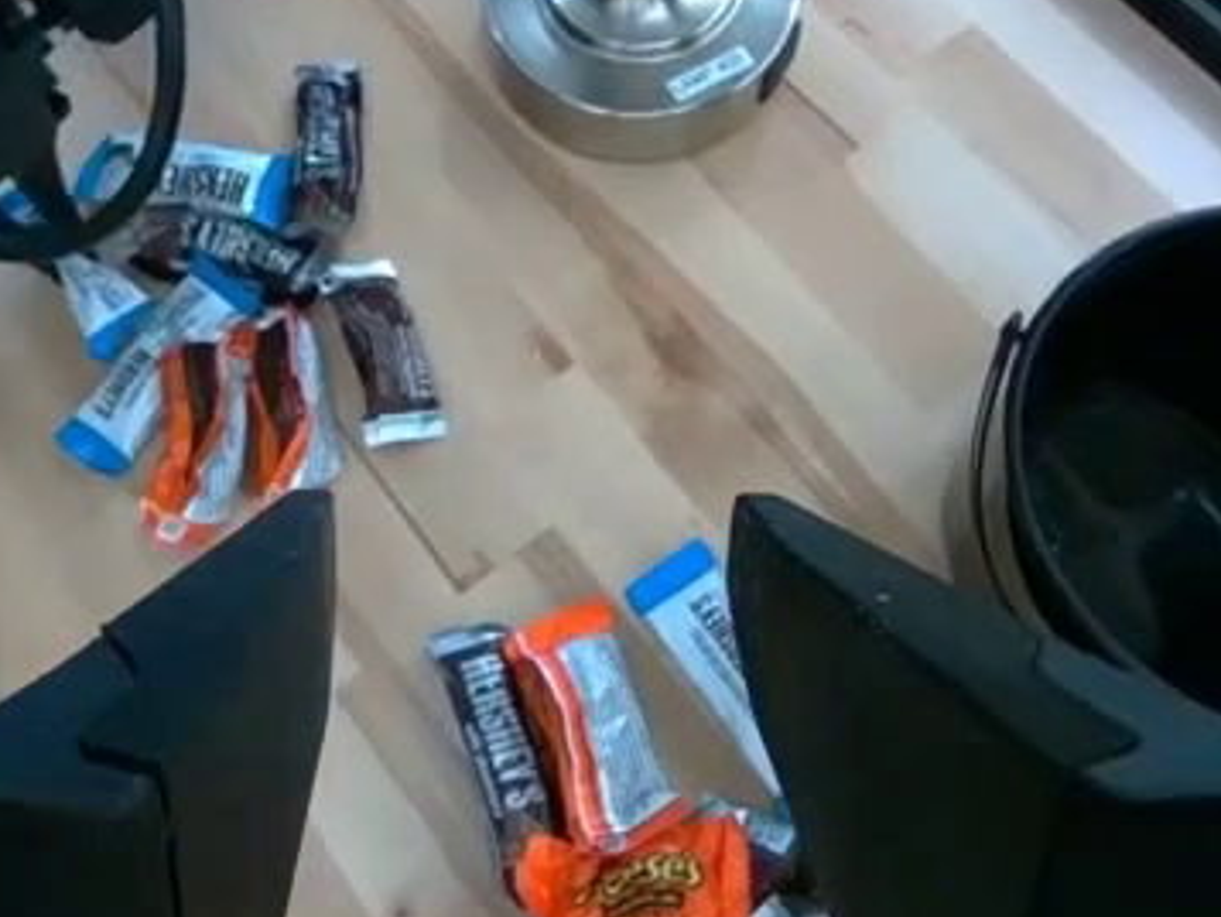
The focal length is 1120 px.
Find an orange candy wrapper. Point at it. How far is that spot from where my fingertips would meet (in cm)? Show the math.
Where the fingertips would meet: at (567, 557), depth ≈ 10.9 cm
Orange candy wrapper: at (641, 908), depth ≈ 34.4 cm
Forward = object depth - fingertip depth = 34.4 - 10.9 = 23.5 cm
Right of the fingertips ≈ 4.6 cm
Down from the fingertips ≈ 15.0 cm
Distance = √(forward² + right² + down²) = √(23.5² + 4.6² + 15.0²) = 28.3 cm
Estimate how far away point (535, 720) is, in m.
0.38
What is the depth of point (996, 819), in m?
0.07
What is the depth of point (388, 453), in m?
0.42
